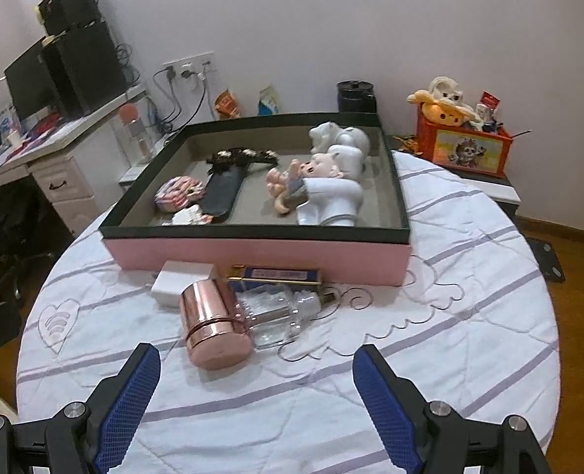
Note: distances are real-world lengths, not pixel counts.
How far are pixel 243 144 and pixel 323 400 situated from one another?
1.156 feet

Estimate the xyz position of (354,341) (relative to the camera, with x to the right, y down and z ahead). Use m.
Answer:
(0.046, 0.074, 0.207)

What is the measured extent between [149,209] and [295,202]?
0.560ft

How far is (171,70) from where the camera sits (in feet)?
3.53

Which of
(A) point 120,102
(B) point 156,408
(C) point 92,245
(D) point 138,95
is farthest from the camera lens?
(D) point 138,95

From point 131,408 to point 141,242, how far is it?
0.20m

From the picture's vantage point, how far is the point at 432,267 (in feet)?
0.81

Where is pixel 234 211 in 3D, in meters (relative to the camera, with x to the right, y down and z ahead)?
(-0.063, -0.028, 0.327)

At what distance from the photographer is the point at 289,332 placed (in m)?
0.22

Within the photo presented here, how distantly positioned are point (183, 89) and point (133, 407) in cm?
132.4

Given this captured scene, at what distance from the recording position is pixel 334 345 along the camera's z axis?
0.21m

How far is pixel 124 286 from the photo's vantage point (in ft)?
0.87

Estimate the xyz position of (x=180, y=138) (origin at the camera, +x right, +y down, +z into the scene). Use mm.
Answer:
(-155, -146, 400)

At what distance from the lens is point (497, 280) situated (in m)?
0.23

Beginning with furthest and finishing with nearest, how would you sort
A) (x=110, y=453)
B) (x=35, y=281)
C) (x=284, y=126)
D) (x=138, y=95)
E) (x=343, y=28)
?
(x=35, y=281)
(x=138, y=95)
(x=343, y=28)
(x=284, y=126)
(x=110, y=453)

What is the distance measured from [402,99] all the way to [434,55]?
0.748ft

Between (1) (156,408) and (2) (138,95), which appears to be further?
(2) (138,95)

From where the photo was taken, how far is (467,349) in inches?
7.36

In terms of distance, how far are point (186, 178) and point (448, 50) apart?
105.9 cm

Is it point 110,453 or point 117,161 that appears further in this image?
point 117,161

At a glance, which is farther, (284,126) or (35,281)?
(35,281)

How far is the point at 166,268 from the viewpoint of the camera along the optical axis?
253 millimetres

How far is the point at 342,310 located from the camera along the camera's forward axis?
0.747 ft
